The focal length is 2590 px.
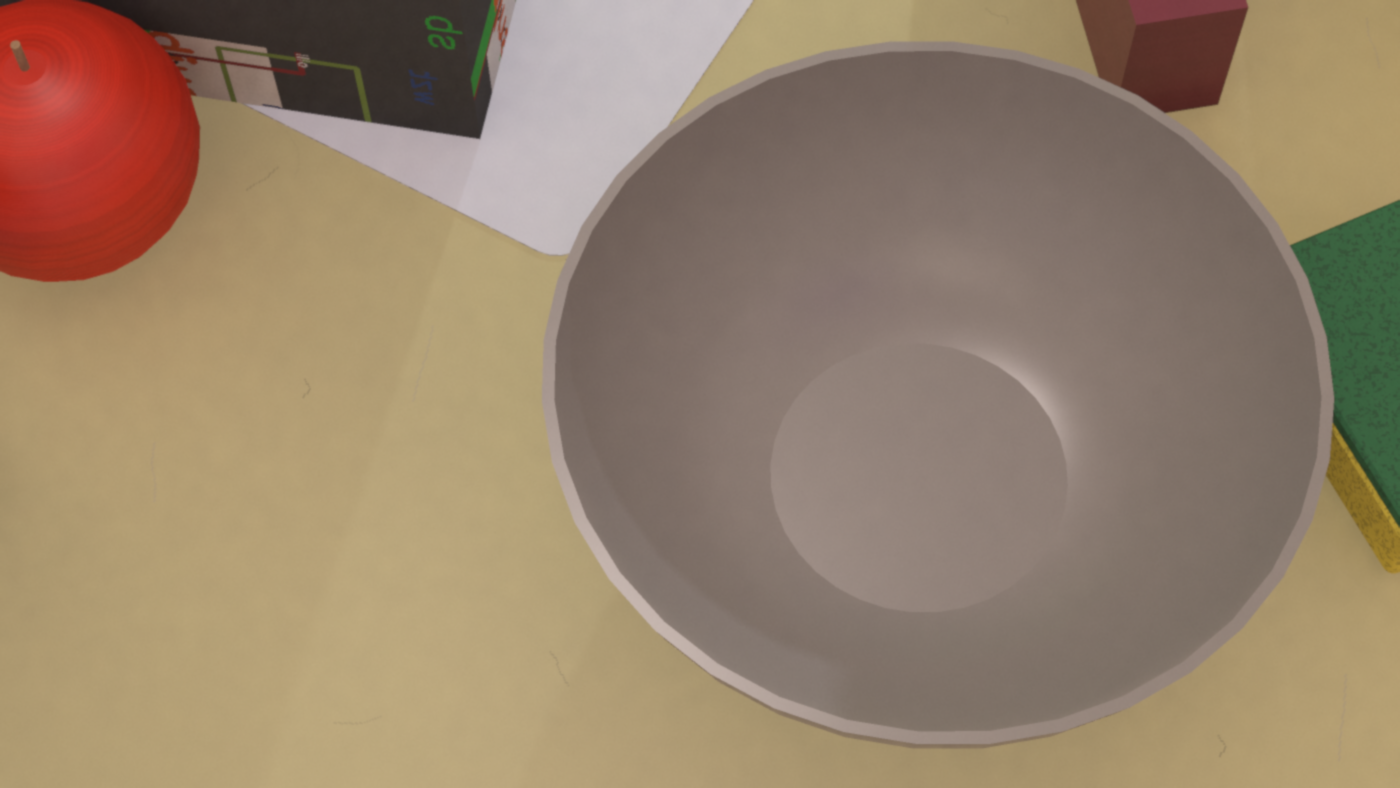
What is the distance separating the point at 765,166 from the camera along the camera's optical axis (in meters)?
0.681

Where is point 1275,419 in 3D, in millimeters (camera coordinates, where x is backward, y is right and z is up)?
(-641, 143, -6)

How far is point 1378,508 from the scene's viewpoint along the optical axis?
657 millimetres

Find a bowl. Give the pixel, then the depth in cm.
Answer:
[937, 394], 69.0 cm

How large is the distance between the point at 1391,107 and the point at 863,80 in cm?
16.6

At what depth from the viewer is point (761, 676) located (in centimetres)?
62.2

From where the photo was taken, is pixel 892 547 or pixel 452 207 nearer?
pixel 892 547

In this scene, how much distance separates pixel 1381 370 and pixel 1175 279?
5.7 cm

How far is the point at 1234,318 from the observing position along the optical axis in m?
0.659

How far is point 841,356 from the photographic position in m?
0.695

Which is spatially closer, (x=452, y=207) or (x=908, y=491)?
(x=908, y=491)

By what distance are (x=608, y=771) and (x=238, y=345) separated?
15.8 centimetres

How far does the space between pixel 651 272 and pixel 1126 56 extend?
0.147m

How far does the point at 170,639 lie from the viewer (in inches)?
26.13

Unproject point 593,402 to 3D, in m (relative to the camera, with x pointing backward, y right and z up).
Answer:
(-0.648, -0.027, -0.002)

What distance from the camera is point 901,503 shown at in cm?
67.5

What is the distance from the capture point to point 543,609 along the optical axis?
667 mm
